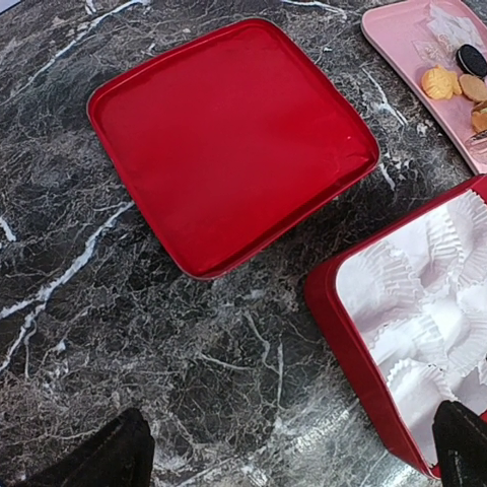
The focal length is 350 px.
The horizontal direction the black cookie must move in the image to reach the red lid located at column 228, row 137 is left.
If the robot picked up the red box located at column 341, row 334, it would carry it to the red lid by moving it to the left in the frame.
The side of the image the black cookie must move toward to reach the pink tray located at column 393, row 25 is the left.
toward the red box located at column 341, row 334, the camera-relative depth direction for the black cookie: closer
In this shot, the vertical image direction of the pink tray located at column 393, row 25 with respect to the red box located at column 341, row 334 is up.
